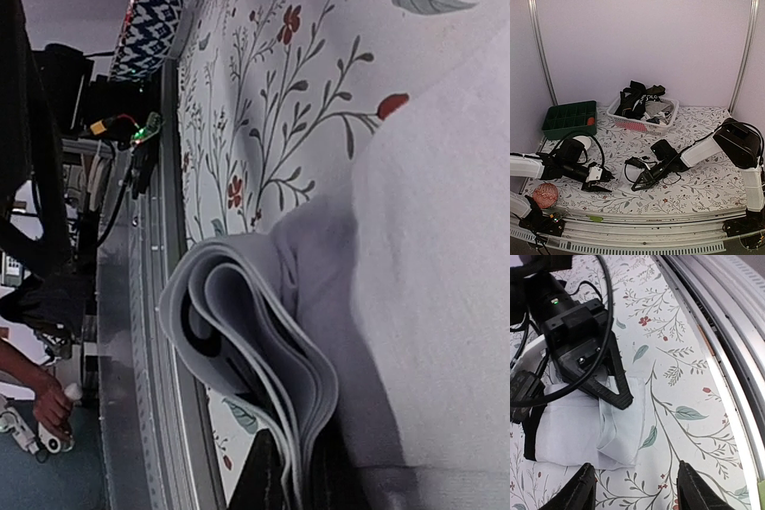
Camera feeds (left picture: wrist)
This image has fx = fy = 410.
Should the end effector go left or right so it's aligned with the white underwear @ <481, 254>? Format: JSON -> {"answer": "right"}
